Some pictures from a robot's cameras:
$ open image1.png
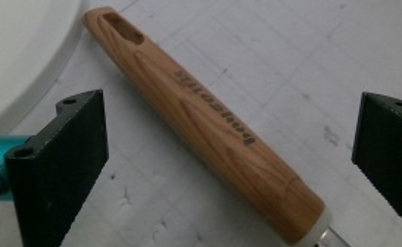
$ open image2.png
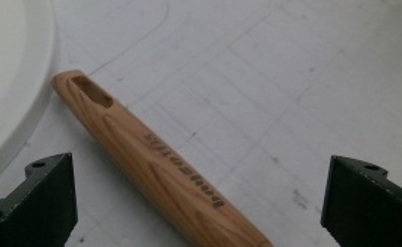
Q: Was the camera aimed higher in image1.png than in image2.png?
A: no
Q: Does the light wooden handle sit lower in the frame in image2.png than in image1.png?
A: yes
